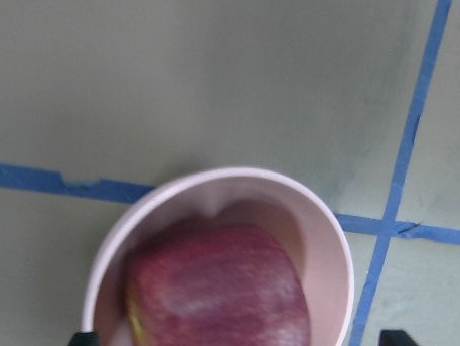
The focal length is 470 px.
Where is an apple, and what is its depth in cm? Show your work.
Position in the image: (216, 307)
Edge pixels: (132, 338), (304, 297)
Span in the image = √((304 − 132)² + (338 − 297)²) = 177 px
Actual span ≈ 7.5 cm
Depth = focal length × actual span / span in the image = 470 × 7.5 / 177 = 19.9 cm
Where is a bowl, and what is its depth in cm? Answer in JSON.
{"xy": [261, 198], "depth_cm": 20.9}
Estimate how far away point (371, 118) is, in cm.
25.9
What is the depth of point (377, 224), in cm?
27.9
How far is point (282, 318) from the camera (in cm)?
19.4
